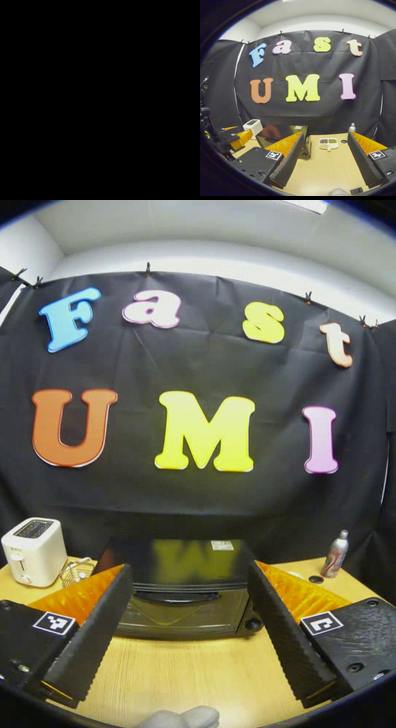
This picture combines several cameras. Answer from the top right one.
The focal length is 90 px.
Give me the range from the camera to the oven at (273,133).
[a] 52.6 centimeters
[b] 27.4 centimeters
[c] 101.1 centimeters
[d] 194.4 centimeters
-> [a]
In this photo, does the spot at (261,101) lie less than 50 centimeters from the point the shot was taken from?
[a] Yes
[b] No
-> [b]
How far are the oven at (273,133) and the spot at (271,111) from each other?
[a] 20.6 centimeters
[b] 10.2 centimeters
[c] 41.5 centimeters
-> [c]
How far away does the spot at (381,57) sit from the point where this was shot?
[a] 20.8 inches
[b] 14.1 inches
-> [a]
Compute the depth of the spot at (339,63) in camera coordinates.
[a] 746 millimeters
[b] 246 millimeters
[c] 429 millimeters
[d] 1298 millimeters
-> [a]
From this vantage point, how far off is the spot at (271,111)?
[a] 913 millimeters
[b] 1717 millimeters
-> [a]
